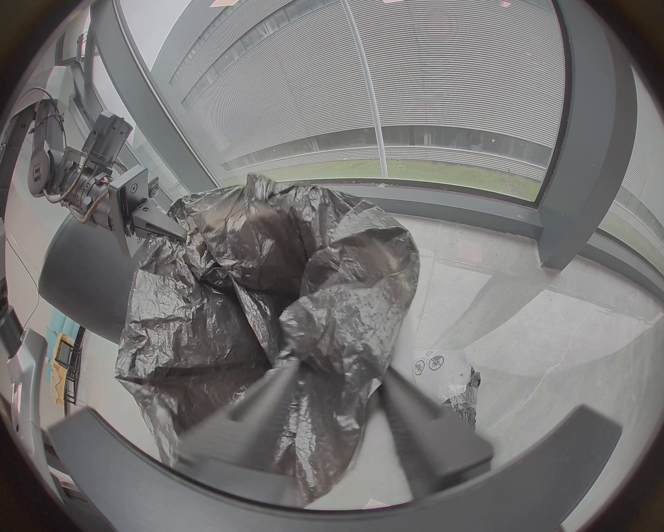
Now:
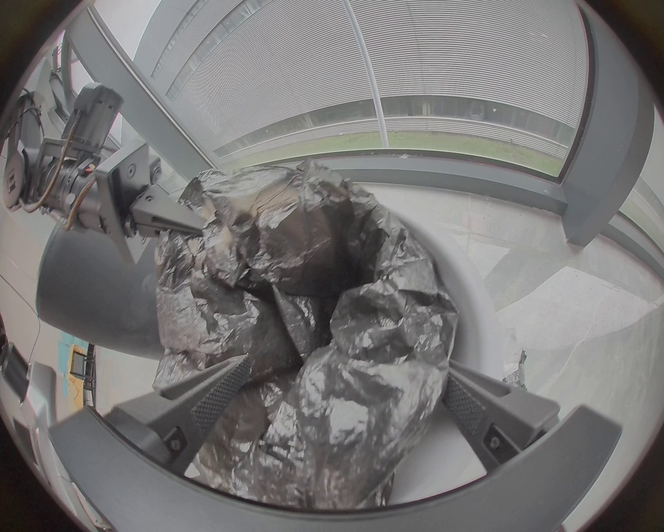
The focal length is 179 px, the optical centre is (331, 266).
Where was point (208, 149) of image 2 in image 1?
[213, 163]
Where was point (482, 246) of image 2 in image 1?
[446, 270]
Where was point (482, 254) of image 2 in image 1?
[444, 277]
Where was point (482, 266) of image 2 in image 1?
[443, 289]
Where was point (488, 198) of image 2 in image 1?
[458, 224]
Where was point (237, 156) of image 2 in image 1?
[236, 174]
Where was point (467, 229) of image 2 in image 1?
[432, 253]
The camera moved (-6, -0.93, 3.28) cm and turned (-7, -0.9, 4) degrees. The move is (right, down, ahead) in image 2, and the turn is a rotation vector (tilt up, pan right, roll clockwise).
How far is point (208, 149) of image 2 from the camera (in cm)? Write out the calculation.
Same point in image 1: (213, 163)
Lens distortion: too large to triangulate
Estimated depth ≈ 65.4 cm
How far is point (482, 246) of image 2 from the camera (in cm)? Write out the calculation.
Same point in image 1: (446, 270)
Lens distortion: too large to triangulate
Estimated depth ≈ 28.2 cm
